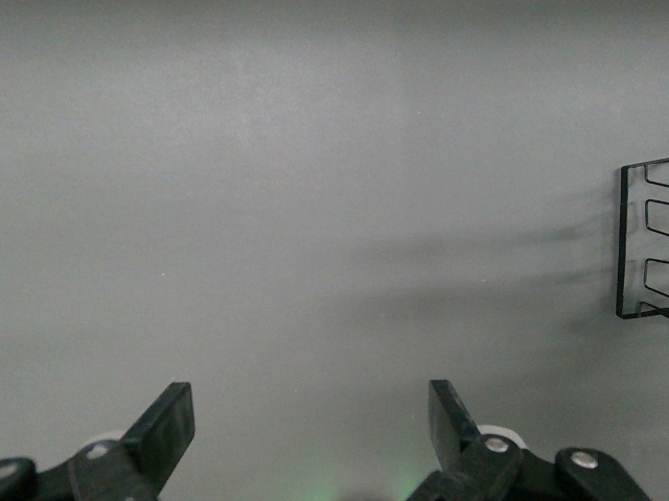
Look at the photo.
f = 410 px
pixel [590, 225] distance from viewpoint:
576 millimeters
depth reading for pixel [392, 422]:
653 millimeters
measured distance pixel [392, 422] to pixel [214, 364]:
298 millimeters
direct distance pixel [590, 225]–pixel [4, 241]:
844 millimeters
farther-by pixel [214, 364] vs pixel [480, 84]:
98 millimeters
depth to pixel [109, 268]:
591 millimeters
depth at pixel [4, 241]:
581 millimeters
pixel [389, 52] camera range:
521 millimeters
